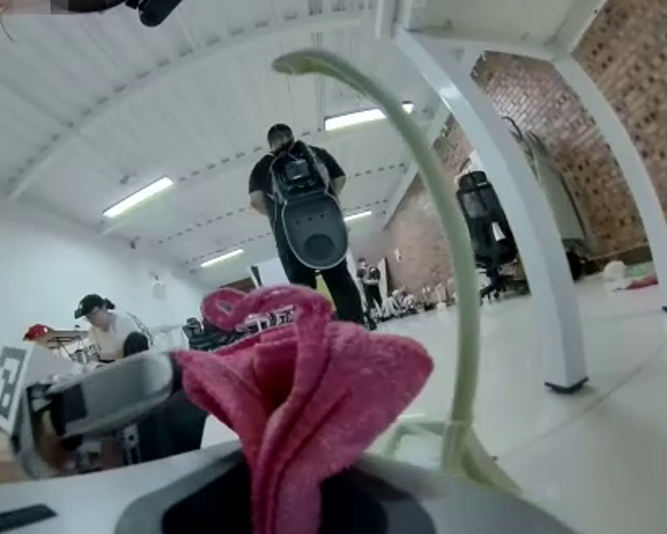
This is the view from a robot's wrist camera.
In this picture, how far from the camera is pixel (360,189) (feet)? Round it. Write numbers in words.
Nineteen feet.
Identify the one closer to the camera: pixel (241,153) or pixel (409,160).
Pixel (241,153).
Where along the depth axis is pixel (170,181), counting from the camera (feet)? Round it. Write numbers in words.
Nine feet.
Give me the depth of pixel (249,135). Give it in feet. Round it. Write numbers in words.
Eleven feet.
